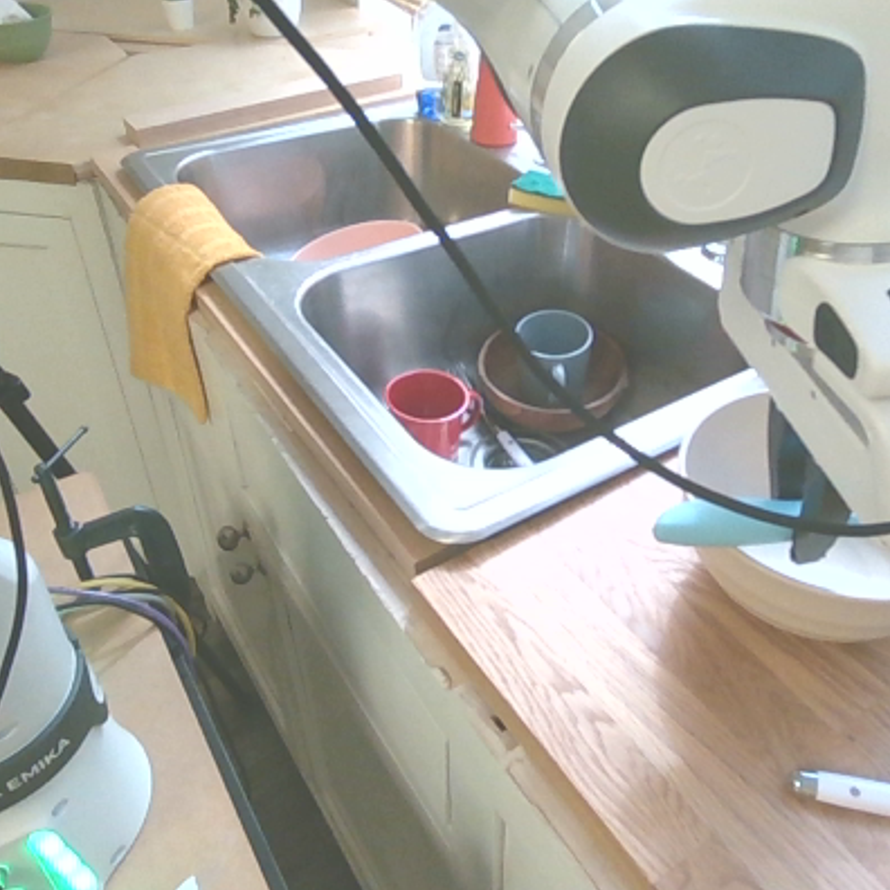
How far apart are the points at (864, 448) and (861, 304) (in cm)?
6.7
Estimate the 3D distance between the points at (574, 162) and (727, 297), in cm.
22.7
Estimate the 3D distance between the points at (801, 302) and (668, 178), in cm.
10.0
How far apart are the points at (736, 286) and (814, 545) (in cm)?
14.9
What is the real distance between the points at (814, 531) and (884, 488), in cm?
11.9
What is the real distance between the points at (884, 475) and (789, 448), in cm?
13.6
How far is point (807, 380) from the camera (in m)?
0.423
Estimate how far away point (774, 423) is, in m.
0.495
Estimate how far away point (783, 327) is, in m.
0.412
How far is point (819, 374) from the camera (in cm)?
41.6
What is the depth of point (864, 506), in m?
0.387
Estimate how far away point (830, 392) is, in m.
0.407
